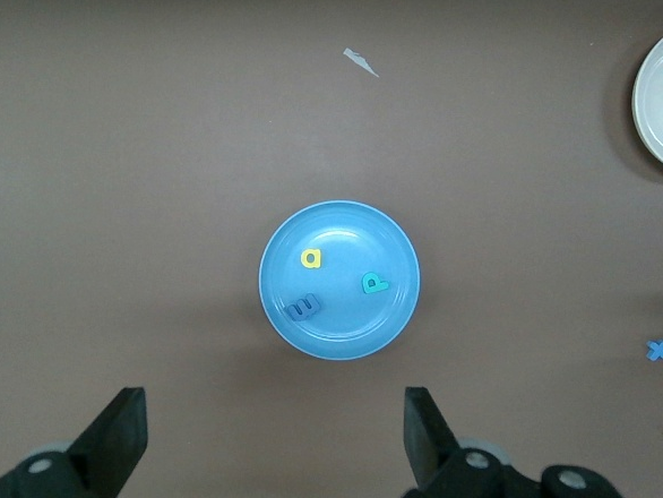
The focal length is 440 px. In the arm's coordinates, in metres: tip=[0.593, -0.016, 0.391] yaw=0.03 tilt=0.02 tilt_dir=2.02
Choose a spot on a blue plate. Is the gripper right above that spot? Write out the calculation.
Blue plate: pixel (339, 277)
Going straight down, the gripper lands at: (300, 260)
Gap right in the picture ≈ 0.050 m
Gap up in the picture ≈ -0.024 m
Picture right, in the arm's axes = (cos(yaw), sin(yaw)) = (cos(0.03), sin(0.03)) = (1.000, 0.030)
Picture up, in the arm's axes = (-sin(yaw), cos(yaw)) = (-0.030, 1.000)
Move = gap right × picture right + gap up × picture up = 0.050 × (1.000, 0.030) + (-0.024) × (-0.030, 1.000) = (0.051, -0.022) m
Goal = tip + move = (0.593, -0.016) + (0.051, -0.022) = (0.644, -0.038) m
Distance to move = √(0.051² + (-0.022)²) = 0.056 m
Lined up (within 0.02 m)? 0.056 ≥ 0.02, so no
